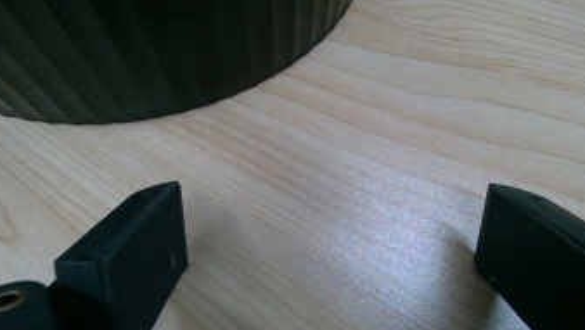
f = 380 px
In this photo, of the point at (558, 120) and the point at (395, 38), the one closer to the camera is the point at (558, 120).
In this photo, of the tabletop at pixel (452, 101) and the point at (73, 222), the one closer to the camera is the point at (73, 222).
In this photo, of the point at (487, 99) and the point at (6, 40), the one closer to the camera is the point at (6, 40).
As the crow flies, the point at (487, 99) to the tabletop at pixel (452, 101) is 0.012 m.
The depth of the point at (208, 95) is 0.124 m.
